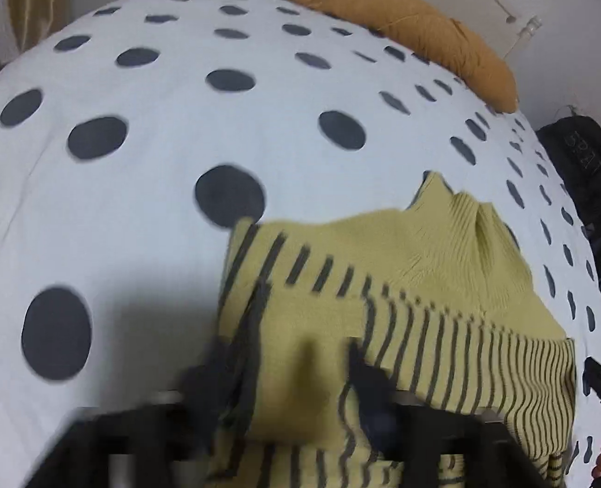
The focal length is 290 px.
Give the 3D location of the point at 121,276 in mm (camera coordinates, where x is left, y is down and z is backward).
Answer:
(111, 19, -153)

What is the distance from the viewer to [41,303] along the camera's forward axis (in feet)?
0.408

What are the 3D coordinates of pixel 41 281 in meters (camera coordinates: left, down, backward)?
(0.170, 0.020, -0.129)

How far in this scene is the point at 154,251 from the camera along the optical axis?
0.167m

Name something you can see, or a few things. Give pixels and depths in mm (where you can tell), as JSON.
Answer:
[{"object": "yellow striped sweater", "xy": [408, 291]}, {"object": "polka-dot bed", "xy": [107, 189], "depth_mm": 173}]

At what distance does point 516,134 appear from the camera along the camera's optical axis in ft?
2.010

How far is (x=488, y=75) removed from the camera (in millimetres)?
645

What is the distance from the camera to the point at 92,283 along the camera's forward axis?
14.4 centimetres

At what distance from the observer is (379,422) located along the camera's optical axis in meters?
0.070

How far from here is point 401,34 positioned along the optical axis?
61.9 centimetres

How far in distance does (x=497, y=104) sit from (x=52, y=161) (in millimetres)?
1075

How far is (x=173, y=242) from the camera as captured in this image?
0.174m
